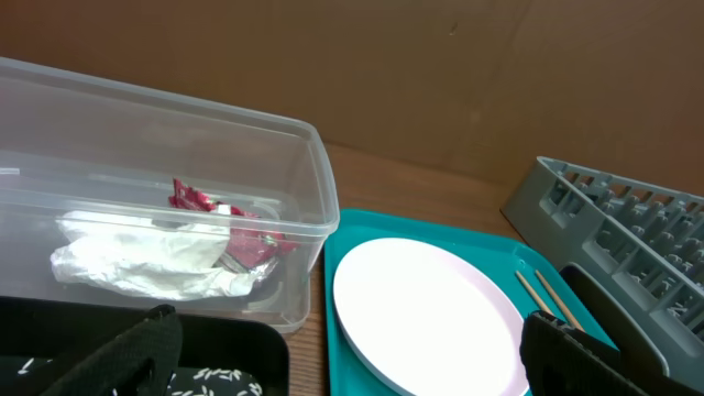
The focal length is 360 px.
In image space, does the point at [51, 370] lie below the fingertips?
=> Yes.
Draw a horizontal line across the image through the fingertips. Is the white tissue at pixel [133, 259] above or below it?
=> The white tissue at pixel [133, 259] appears above the fingertips in the image.
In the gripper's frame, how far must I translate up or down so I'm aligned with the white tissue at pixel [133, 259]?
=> Go 74 millimetres down.
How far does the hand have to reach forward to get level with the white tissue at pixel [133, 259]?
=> Around 132 millimetres to go.
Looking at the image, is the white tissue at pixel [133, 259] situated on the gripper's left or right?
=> I'd say left.
